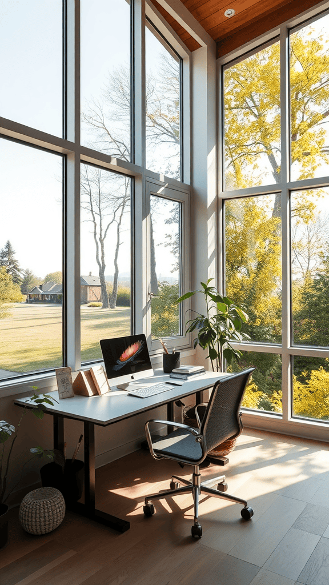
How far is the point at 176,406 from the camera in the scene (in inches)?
166

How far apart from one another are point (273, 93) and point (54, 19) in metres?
2.24

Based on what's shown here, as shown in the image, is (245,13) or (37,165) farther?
(245,13)

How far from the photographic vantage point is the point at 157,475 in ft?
10.2

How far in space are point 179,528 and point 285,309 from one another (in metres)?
2.34

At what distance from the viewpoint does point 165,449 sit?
2404mm

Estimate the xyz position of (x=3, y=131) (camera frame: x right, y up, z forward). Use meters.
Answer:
(-1.01, 1.01, 2.60)

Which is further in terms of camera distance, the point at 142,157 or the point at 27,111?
the point at 142,157

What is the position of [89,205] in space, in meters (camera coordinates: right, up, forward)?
(-0.59, 0.69, 3.29)

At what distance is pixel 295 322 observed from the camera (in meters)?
4.07

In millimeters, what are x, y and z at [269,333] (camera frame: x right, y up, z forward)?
(1064, -414, 4211)

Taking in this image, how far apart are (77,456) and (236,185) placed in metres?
3.09

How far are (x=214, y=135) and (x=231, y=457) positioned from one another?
3.29 m

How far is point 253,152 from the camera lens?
14.3 ft

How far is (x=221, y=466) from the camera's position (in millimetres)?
3266

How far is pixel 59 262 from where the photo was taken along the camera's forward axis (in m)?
3.07

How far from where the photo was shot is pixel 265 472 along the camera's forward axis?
124 inches

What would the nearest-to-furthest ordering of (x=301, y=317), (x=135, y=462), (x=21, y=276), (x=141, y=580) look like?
(x=141, y=580) → (x=21, y=276) → (x=135, y=462) → (x=301, y=317)

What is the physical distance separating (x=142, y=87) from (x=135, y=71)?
0.64 feet

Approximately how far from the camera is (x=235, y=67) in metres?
4.52

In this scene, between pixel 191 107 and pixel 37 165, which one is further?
pixel 191 107

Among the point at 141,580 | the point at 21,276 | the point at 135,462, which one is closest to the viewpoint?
the point at 141,580

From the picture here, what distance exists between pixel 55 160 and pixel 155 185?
117cm
